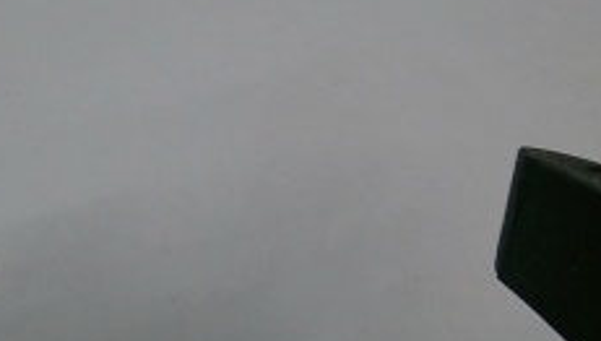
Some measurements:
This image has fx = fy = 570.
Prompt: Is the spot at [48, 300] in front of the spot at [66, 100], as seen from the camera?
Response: Yes

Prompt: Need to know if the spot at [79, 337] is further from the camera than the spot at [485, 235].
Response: No

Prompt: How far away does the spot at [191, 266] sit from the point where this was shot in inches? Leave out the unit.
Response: 6

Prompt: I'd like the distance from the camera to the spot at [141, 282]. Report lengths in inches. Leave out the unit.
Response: 6

